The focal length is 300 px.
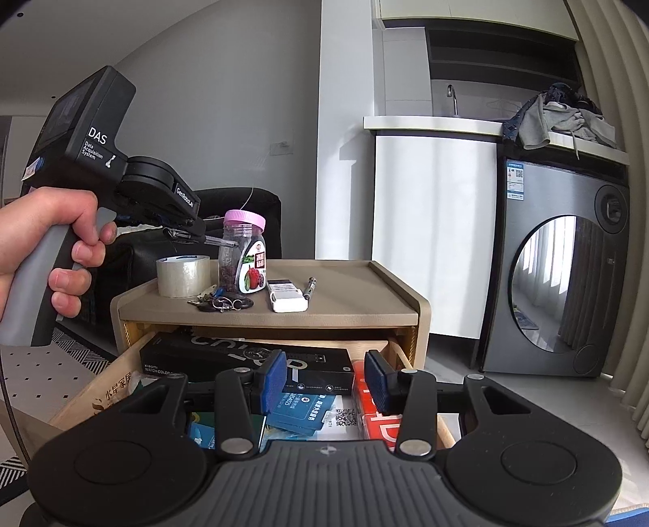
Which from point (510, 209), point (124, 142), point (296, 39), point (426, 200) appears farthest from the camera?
point (124, 142)

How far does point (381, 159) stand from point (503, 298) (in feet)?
2.179

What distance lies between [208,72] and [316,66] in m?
0.948

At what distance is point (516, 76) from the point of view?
105.0cm

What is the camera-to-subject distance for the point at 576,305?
823mm

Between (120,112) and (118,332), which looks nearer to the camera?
(120,112)

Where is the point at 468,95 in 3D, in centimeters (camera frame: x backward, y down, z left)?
(-131.1, -108.2, -80.8)

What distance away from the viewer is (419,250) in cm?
105.5

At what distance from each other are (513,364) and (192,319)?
43.03 inches

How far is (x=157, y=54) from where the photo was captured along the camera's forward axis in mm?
1928

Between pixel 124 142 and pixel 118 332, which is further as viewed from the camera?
pixel 124 142

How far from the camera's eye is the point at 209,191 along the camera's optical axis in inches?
69.22

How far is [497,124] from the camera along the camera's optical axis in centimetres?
83.1

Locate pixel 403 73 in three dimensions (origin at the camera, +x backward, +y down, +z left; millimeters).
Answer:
(-1212, -1087, -397)

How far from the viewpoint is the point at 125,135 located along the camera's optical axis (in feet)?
7.505

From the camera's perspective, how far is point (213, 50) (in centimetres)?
174.2

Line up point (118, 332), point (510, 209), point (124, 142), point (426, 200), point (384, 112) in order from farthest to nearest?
point (124, 142)
point (384, 112)
point (426, 200)
point (510, 209)
point (118, 332)

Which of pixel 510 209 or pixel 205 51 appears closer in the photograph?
pixel 510 209

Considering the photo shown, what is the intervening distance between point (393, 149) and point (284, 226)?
3.311 ft

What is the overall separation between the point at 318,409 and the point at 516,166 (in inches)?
38.86

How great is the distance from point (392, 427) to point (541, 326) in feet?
3.102

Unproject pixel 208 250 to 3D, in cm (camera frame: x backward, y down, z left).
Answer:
(-112.9, -14.8, 45.9)

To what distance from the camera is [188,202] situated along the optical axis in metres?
0.215
